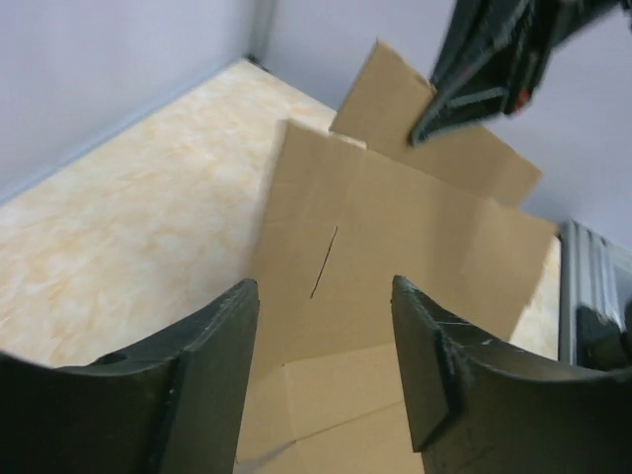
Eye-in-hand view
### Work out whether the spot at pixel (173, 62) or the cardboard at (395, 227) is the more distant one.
the spot at pixel (173, 62)

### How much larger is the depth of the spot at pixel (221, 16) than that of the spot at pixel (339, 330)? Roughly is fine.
29cm

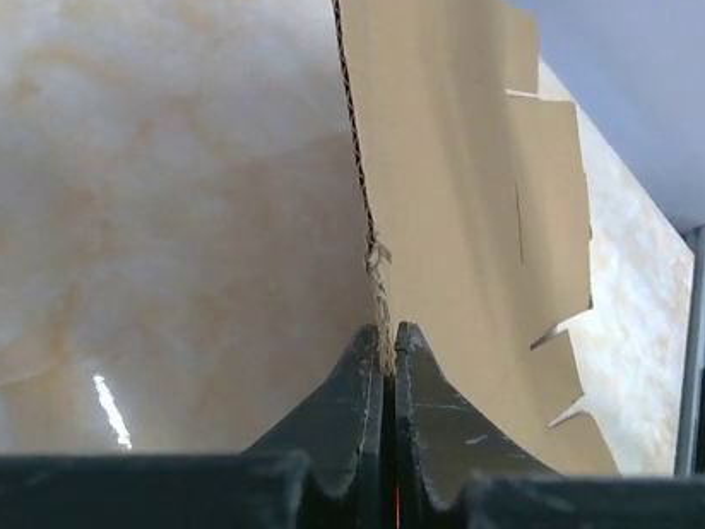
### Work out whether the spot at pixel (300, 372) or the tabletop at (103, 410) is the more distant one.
the spot at pixel (300, 372)

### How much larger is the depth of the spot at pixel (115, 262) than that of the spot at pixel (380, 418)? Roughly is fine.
22cm

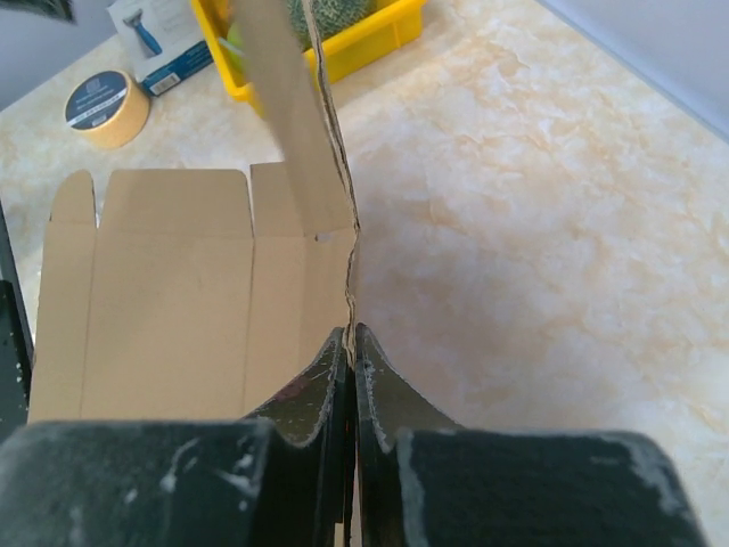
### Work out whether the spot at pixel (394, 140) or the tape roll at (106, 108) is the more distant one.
the tape roll at (106, 108)

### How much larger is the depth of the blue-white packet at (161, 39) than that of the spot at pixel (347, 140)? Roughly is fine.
9cm

